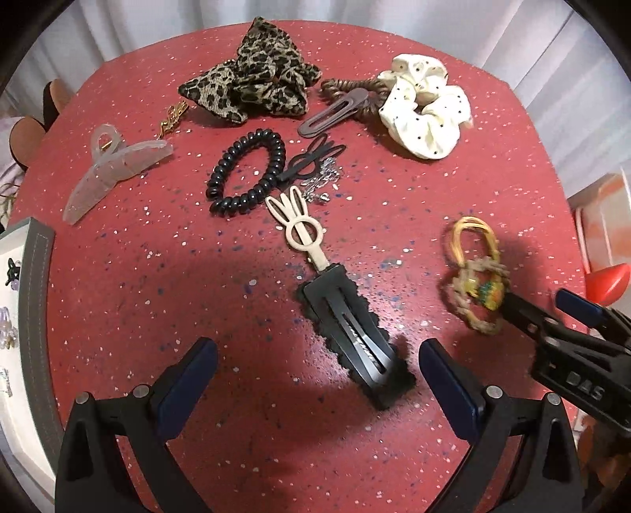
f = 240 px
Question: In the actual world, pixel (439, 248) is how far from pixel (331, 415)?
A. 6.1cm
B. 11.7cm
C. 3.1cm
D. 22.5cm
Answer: B

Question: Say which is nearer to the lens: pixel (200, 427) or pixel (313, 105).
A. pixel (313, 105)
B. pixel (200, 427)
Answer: B

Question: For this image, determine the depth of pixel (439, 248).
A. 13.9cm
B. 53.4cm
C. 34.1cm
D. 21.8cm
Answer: A

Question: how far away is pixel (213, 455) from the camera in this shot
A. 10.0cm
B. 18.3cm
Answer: A

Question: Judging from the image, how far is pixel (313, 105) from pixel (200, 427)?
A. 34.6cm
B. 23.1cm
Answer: B

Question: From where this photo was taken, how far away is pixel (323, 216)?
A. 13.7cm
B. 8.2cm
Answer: A

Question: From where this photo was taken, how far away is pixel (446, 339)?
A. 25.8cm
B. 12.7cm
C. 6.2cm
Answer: B

